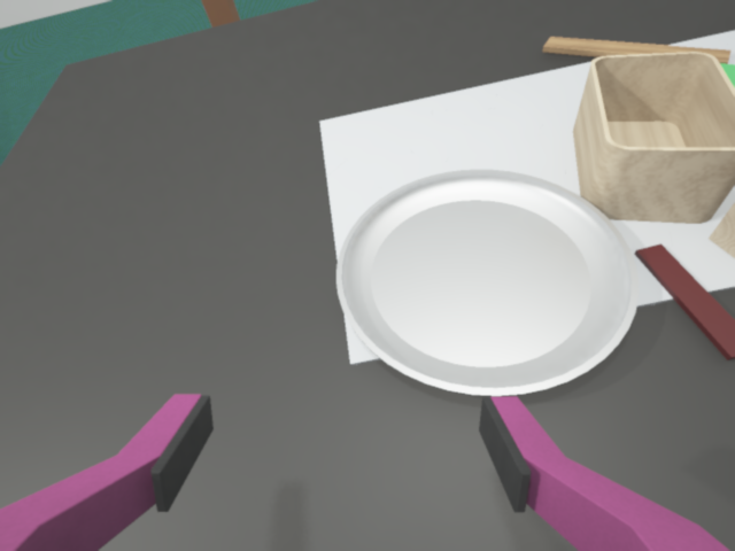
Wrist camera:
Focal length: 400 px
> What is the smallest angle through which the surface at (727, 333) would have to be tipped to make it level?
approximately 0 deg
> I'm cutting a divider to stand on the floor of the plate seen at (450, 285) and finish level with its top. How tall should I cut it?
approximately 0.4 inches
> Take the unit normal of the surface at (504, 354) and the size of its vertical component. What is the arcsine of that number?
approximately 90 deg
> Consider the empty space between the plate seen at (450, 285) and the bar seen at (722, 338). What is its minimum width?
approximately 0.4 inches
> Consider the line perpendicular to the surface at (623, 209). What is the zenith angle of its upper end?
approximately 90 deg
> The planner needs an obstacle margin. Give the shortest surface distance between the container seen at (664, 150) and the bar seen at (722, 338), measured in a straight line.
approximately 0.8 inches
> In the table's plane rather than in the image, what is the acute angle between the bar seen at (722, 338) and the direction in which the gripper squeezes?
approximately 79 deg
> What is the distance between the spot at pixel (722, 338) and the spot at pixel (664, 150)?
approximately 3.6 inches
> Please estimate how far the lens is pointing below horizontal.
approximately 50 deg
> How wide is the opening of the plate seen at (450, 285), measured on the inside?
approximately 5.7 inches
